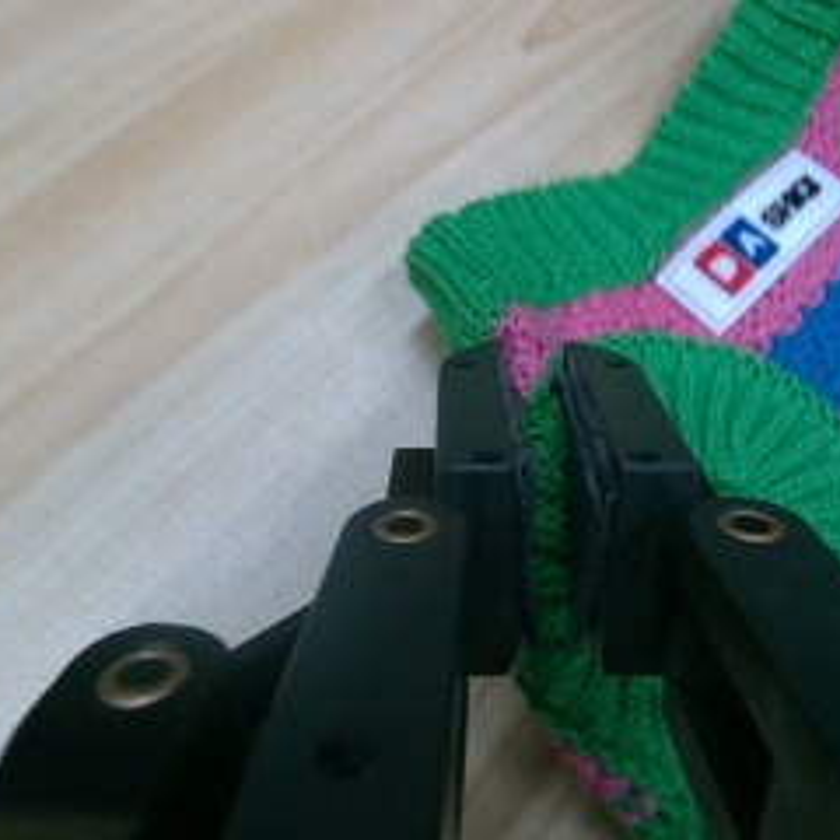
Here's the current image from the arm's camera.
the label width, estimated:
0.014 m
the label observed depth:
0.118 m
